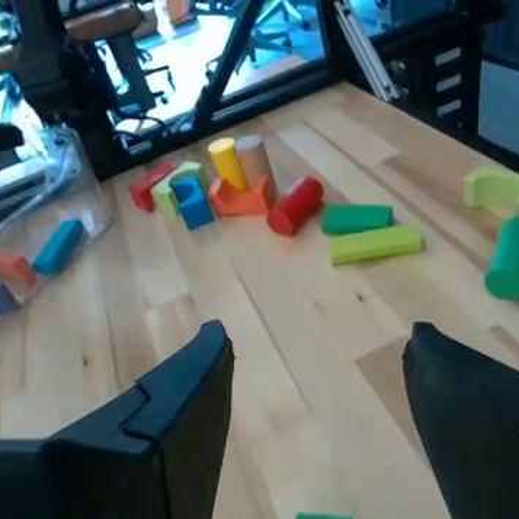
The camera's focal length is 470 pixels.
**Question:** To get my fingers lined up with the green cylinder at (512, 266), which way and how far do I move sideways in centimetres?
**Answer:** right 15.3

**Question:** Is the green cylinder at (512, 266) still farther away than 8.5 centimetres along the line the tool tip is pointing? Reply YES or NO.
**Answer:** YES

**Question:** How far ahead, along the approach direction, is the red cylinder at (300, 204) from the gripper fingers in centimetres?
**Answer:** 34.4

